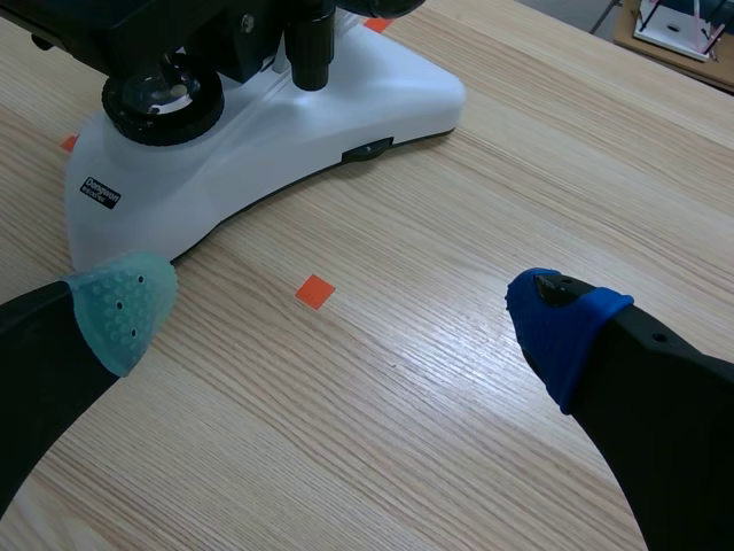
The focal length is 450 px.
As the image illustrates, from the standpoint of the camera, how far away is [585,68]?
1.398 ft

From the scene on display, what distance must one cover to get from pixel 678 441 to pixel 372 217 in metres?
0.27

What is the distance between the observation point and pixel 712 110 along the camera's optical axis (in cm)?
41.6

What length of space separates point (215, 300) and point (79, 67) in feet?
0.81

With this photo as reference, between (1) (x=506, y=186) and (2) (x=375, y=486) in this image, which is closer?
(2) (x=375, y=486)

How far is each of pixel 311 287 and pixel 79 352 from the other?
0.693 ft

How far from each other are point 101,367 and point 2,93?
37.6cm

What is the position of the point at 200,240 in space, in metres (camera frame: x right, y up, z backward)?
(-0.113, 0.021, -0.289)

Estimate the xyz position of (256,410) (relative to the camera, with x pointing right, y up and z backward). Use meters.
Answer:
(-0.069, -0.080, -0.261)

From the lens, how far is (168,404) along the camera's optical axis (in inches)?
10.15

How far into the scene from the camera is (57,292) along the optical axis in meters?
0.08

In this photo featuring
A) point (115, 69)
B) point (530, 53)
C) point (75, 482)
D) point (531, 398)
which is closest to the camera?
point (115, 69)

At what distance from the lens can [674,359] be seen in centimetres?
7.0

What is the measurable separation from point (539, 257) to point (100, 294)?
0.30 metres

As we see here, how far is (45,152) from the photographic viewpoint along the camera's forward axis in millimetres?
325

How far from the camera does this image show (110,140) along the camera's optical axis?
25.3cm

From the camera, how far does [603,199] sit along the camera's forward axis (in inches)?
14.06

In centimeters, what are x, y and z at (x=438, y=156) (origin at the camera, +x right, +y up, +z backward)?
(5.1, 9.3, -35.9)

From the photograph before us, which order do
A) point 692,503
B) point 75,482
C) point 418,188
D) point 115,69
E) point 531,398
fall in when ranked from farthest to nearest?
point 418,188 → point 531,398 → point 75,482 → point 115,69 → point 692,503

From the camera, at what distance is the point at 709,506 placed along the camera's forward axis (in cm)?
6.4

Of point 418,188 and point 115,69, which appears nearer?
point 115,69

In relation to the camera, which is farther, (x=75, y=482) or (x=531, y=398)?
(x=531, y=398)

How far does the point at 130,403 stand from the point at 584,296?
25.7cm
